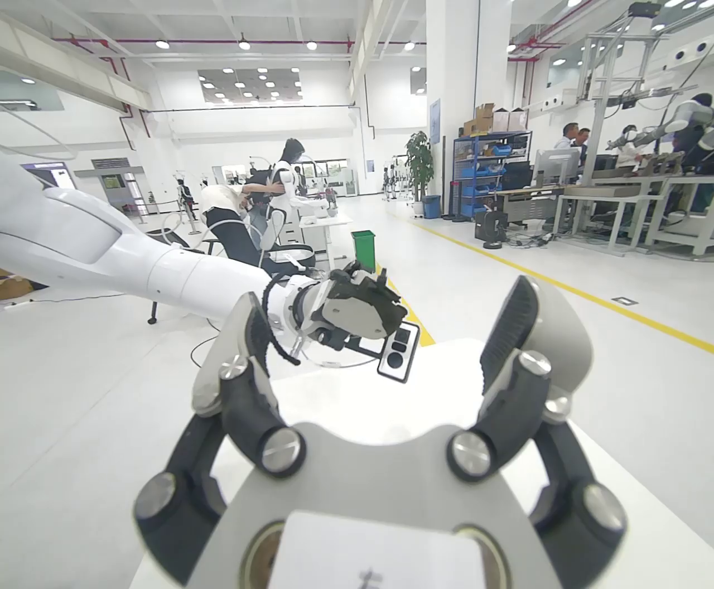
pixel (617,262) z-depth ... 269cm
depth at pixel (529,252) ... 319cm
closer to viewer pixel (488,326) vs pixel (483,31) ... pixel (488,326)
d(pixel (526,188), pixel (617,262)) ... 156cm
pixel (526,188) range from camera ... 367cm
